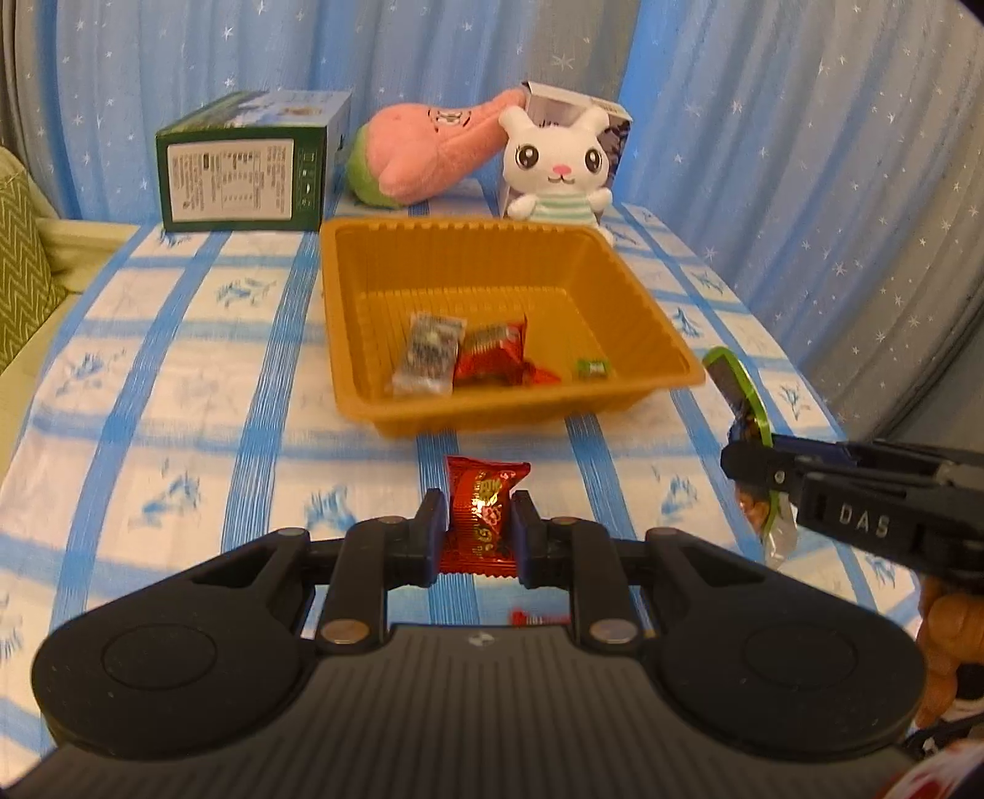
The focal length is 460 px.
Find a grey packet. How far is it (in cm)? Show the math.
Pixel: (427, 353)
Endpoints: (405, 351), (456, 362)
Size in the image = sqrt((456 - 405)^2 + (362 - 351)^2) = 52 px
Real size: about 3.9 cm
Distance from the camera = focal length * real size / size in the image = 460 * 3.9 / 52 = 34.5 cm
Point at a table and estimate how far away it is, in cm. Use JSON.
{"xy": [184, 430], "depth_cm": 27.1}
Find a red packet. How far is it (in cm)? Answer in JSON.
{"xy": [492, 356], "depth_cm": 32.8}
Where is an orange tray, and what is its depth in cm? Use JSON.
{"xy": [652, 319], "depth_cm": 36.9}
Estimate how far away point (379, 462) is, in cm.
29.2
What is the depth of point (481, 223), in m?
0.401
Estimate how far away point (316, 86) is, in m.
0.664
